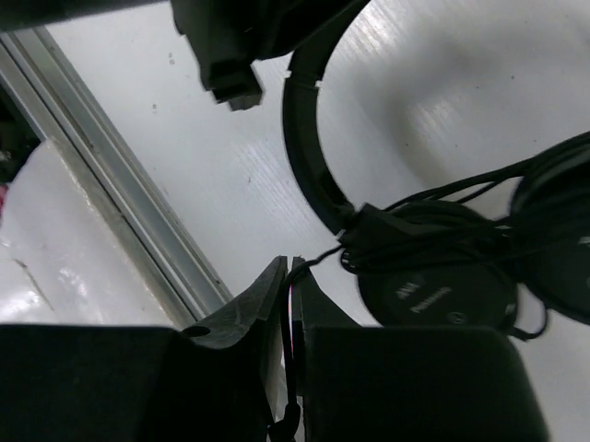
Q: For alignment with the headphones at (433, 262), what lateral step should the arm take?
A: Right 57 mm
